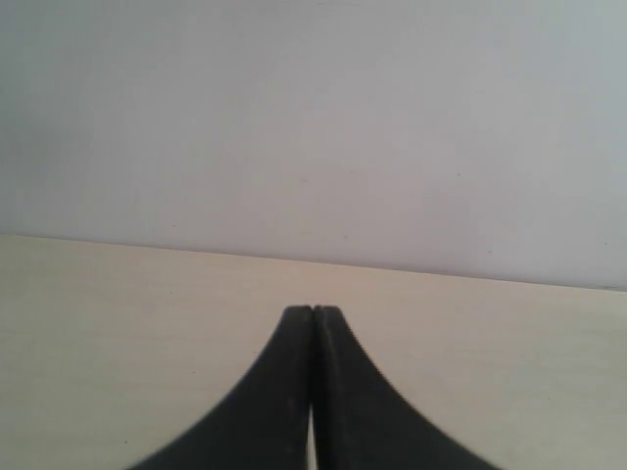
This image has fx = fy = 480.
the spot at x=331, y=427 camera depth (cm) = 7.1
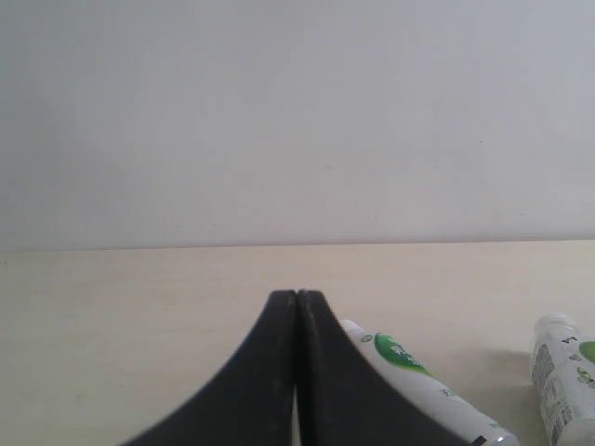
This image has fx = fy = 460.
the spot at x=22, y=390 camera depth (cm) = 41.6
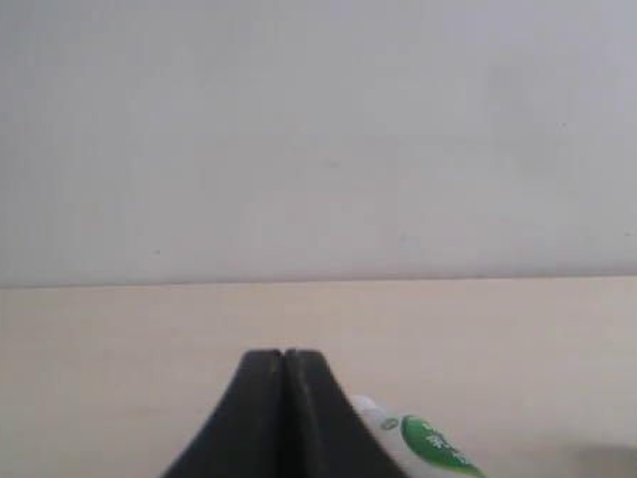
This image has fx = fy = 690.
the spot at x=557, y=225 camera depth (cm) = 75.4
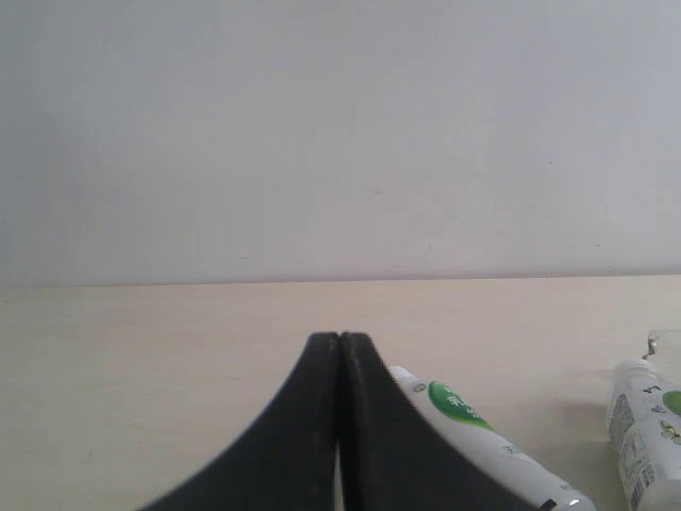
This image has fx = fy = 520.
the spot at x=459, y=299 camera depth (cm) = 67.1
